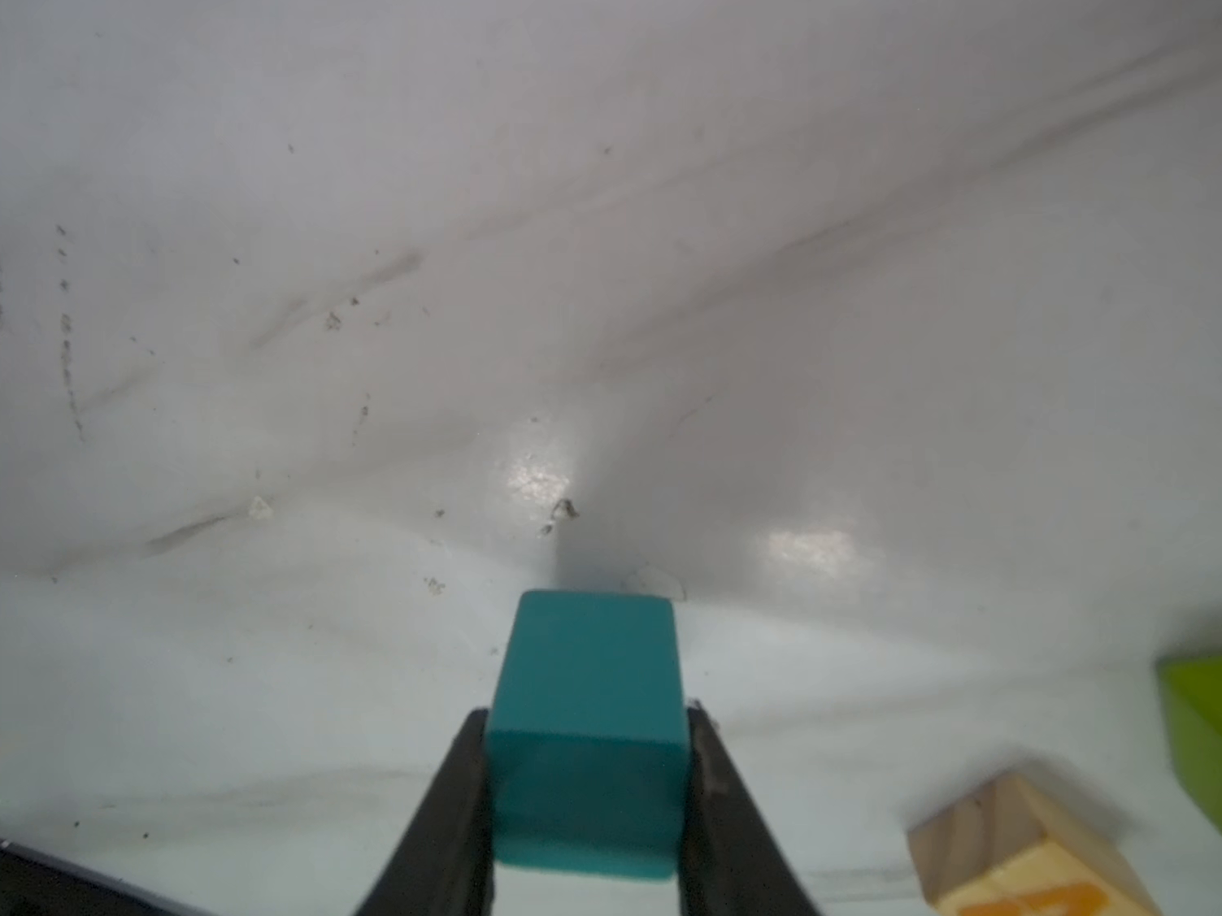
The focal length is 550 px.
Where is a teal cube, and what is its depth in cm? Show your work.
Pixel: (586, 723)
Opposite edges: (487, 724), (687, 741)
Size in pixels = sqrt((687 - 487)^2 + (741 - 724)^2) = 201 px
True size: about 2.9 cm
Depth = focal length * true size / size in pixels = 550 * 2.9 / 201 = 7.9 cm
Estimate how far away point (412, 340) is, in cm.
10.9
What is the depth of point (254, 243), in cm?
10.9
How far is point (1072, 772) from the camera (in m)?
0.112
